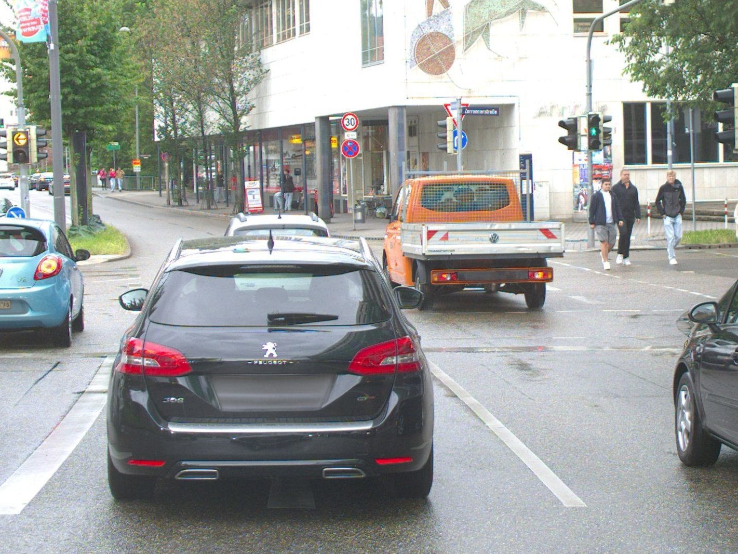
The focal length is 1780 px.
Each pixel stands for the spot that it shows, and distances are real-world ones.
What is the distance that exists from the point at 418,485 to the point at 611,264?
87.1 ft

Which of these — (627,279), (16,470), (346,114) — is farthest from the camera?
(346,114)

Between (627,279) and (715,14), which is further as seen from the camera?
(715,14)

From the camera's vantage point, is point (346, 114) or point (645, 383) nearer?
point (645, 383)

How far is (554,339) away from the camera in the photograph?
2102 cm

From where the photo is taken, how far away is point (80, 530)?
903 centimetres

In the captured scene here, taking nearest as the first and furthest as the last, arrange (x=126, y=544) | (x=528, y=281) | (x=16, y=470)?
(x=126, y=544) → (x=16, y=470) → (x=528, y=281)

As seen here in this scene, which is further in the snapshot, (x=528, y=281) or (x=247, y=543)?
(x=528, y=281)

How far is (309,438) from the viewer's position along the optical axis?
29.0 ft

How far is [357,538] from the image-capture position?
346 inches

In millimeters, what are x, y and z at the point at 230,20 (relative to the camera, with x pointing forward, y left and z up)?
(79060, 6152, 11328)

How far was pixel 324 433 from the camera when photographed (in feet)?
29.1

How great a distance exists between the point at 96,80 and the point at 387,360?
39317mm

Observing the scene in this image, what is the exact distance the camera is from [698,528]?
905 centimetres

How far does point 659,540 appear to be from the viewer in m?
8.73

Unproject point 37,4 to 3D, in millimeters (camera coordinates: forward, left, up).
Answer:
(44808, 8356, 6811)

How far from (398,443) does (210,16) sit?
7192 cm

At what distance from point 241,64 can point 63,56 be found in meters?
29.3

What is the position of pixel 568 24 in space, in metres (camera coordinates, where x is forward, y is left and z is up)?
(55.89, -6.27, 7.88)

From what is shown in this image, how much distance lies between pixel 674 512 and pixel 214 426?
8.52 feet

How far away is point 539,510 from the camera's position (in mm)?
9669

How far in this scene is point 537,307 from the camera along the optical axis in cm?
2600

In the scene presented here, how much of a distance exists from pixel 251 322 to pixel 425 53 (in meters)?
46.3
